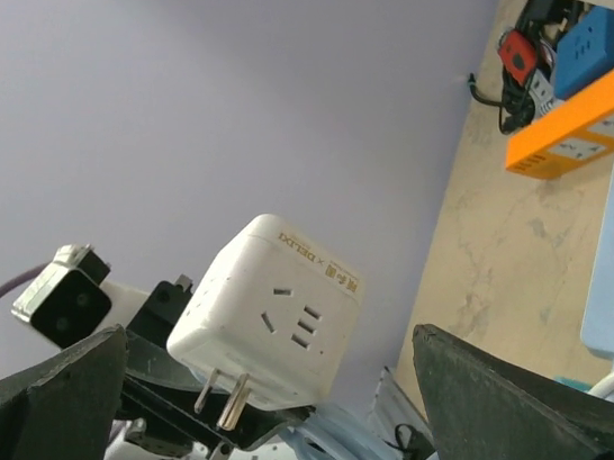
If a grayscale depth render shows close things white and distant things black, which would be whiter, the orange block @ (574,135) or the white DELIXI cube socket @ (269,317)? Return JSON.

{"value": "the white DELIXI cube socket"}

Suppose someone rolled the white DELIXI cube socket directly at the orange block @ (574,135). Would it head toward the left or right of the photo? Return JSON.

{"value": "right"}

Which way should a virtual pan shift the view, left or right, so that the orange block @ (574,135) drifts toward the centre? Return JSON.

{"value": "right"}

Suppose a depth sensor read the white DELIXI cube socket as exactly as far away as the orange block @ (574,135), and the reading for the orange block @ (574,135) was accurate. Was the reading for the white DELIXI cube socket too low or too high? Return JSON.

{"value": "too high"}

